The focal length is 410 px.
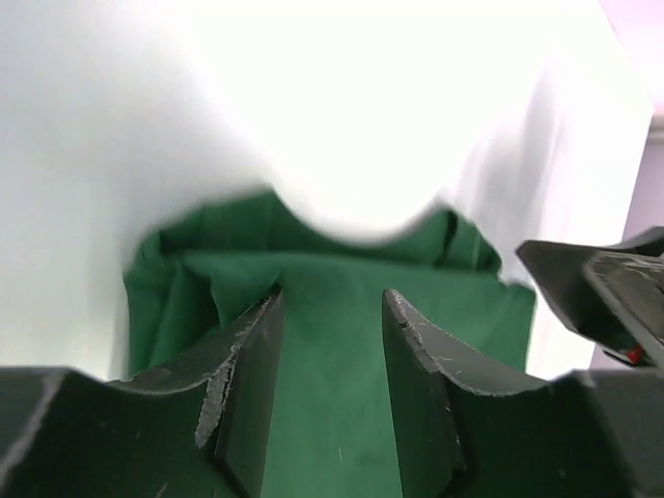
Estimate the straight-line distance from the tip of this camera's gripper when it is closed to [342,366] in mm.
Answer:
47

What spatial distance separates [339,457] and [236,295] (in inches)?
3.86

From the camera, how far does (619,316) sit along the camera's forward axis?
0.210 meters

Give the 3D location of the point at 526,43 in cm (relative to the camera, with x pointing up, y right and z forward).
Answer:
(15.1, 13.8, 28.9)

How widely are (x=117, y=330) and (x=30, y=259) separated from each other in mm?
36

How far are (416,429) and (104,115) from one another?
0.127 m

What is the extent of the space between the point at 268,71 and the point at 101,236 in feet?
0.288

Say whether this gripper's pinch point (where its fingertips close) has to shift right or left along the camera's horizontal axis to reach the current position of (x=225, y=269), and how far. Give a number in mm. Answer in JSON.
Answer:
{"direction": "left", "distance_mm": 37}

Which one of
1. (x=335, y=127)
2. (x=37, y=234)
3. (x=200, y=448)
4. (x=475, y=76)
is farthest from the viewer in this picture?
(x=475, y=76)

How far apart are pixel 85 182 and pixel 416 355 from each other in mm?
112

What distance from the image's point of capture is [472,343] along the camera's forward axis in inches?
10.14

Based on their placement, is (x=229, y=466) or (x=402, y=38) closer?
(x=229, y=466)

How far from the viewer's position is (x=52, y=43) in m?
0.114

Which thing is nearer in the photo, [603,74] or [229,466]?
[229,466]

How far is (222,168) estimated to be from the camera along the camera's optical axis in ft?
0.509

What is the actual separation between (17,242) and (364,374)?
0.142 metres

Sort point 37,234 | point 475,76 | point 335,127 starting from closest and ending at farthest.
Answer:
point 37,234 < point 335,127 < point 475,76

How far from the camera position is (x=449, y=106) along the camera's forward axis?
242mm

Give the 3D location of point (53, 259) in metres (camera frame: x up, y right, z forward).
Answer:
(-0.002, -0.087, 0.124)

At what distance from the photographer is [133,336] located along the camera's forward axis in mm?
137

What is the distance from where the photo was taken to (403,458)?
0.108 metres

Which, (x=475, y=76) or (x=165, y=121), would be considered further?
(x=475, y=76)

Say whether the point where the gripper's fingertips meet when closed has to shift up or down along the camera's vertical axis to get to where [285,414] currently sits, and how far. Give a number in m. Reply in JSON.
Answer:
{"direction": "down", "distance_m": 0.049}

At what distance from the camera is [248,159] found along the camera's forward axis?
161 millimetres

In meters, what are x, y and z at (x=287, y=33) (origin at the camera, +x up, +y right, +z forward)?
(0.088, -0.019, 0.162)

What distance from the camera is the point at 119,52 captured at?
12.5cm

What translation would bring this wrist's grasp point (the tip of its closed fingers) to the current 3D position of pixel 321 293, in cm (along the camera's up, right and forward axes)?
(0.0, -0.4, 2.3)
